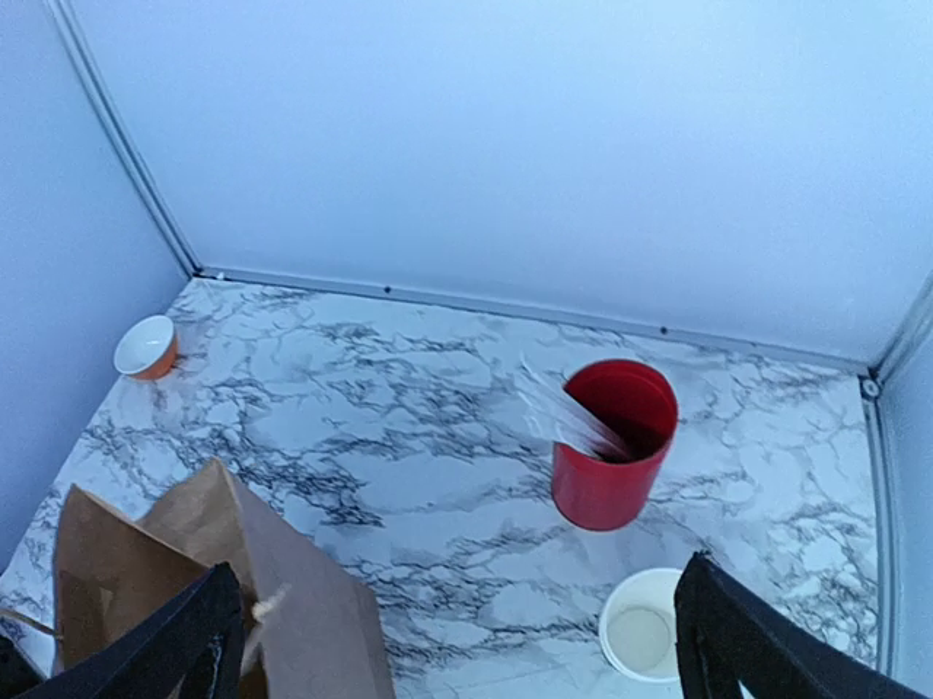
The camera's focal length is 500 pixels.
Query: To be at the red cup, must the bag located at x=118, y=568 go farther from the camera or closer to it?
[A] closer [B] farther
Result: [B]
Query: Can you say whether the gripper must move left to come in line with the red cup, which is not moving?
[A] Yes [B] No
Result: [B]
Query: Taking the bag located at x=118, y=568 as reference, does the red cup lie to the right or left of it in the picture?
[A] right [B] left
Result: [A]
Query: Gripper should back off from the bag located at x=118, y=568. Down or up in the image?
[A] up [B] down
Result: [A]
